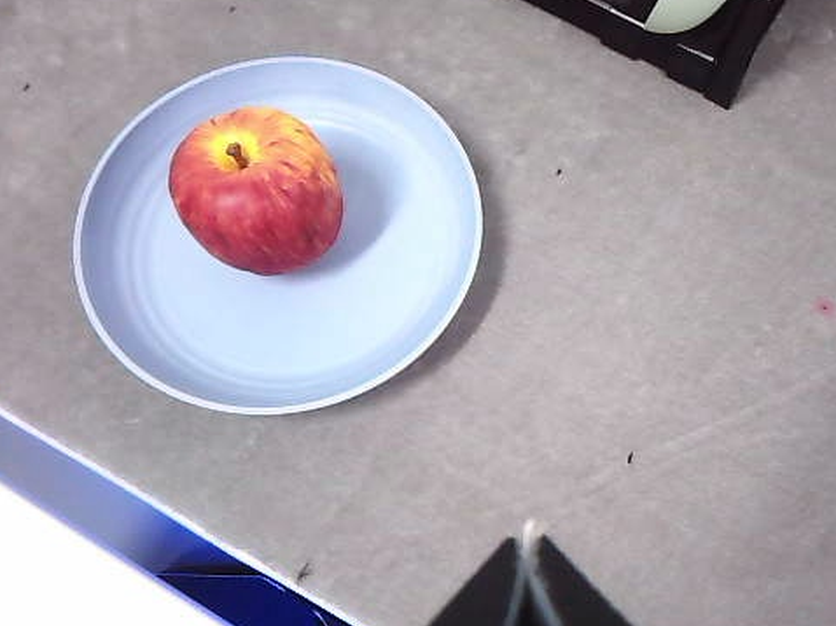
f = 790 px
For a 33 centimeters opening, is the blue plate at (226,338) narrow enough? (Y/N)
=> Y
